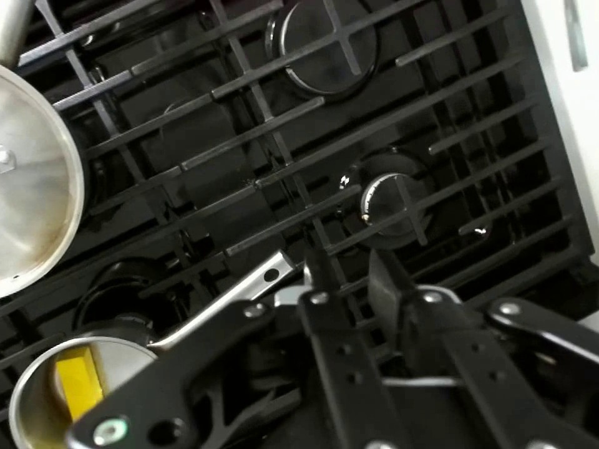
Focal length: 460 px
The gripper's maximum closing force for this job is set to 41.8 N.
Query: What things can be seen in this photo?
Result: The photo shows a black gas stovetop with grates and burners, a small metal pot holding a yellow object, a larger round metal pan or lid, and a black gripper.
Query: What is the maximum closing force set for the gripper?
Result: The gripper's maximum closing force is set to 41.8 N.
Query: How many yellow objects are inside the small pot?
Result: There is one yellow object inside the small pot.
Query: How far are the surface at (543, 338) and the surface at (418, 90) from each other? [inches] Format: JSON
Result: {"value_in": 18.4}
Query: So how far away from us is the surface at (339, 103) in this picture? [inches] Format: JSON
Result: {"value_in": 20.5}
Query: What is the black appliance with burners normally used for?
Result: It is a stovetop, normally used for cooking food in pots and pans.
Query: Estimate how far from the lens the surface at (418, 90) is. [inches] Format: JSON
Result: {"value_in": 21.1}
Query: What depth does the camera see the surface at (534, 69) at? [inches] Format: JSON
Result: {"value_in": 20.9}
